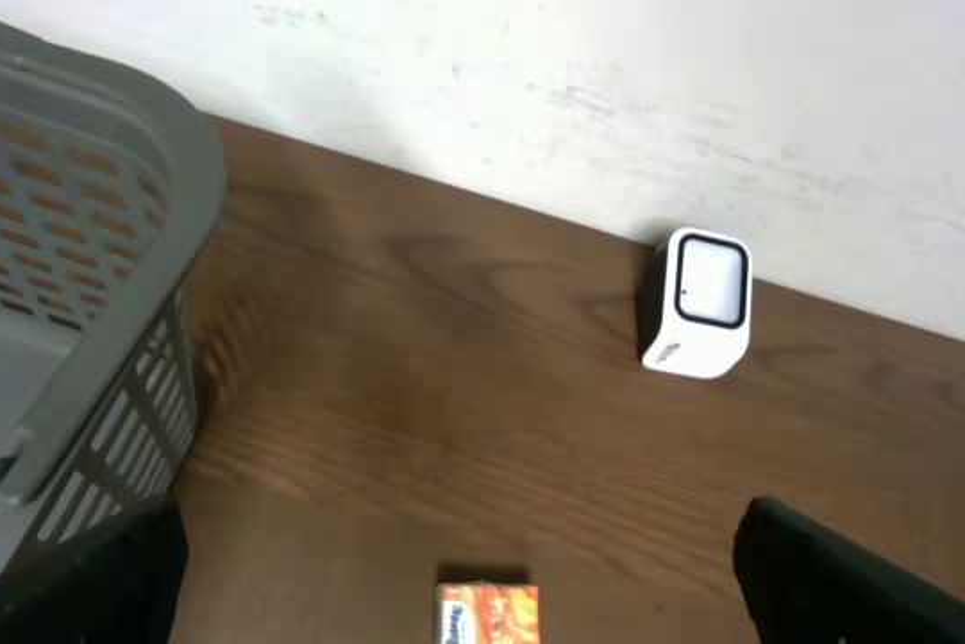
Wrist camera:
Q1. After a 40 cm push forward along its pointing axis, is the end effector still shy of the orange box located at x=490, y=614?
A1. No

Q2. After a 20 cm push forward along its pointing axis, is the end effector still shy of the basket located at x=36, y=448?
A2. No

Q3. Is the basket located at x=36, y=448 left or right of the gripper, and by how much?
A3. Left: 5.1 in

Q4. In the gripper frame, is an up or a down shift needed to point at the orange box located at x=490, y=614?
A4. Down

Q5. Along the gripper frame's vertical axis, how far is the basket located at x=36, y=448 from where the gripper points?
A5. Down: 1.6 in

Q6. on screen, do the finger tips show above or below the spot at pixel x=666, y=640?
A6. Above

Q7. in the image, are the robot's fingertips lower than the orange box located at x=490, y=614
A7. No

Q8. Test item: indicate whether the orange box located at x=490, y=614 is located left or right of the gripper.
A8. Right

